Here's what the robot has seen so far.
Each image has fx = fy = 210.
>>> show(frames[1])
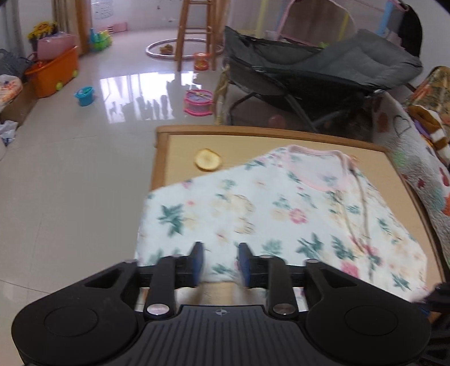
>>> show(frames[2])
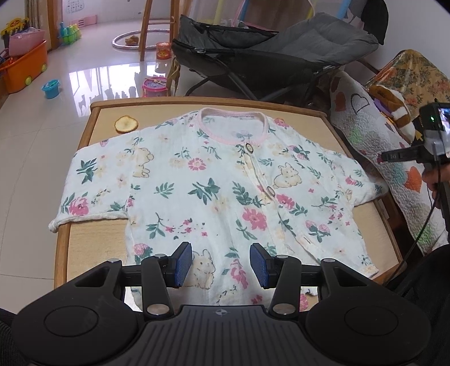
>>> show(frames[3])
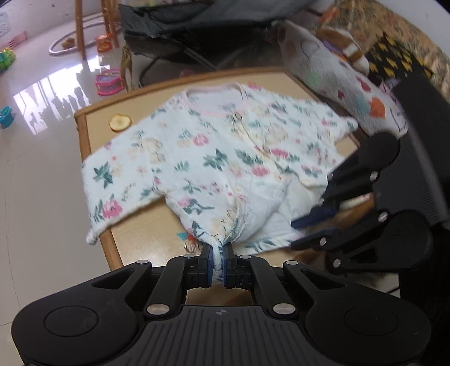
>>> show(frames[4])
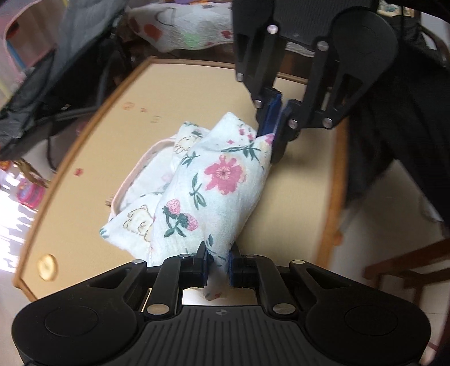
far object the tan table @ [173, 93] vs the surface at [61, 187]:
The tan table @ [173, 93]
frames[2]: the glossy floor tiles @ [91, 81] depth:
1225 mm
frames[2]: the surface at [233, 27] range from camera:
920 mm
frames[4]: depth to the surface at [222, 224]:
138 mm
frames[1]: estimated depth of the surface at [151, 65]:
1655 mm
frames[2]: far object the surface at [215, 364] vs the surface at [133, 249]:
The surface at [133, 249]
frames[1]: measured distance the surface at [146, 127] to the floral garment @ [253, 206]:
1009 mm
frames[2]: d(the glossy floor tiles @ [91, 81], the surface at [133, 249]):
1598 mm
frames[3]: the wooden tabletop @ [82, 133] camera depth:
291 mm
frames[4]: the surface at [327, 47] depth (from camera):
101 mm
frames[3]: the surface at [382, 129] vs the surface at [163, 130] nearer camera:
The surface at [163, 130]
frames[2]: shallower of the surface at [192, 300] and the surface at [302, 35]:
The surface at [192, 300]
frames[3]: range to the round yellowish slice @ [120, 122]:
309 mm
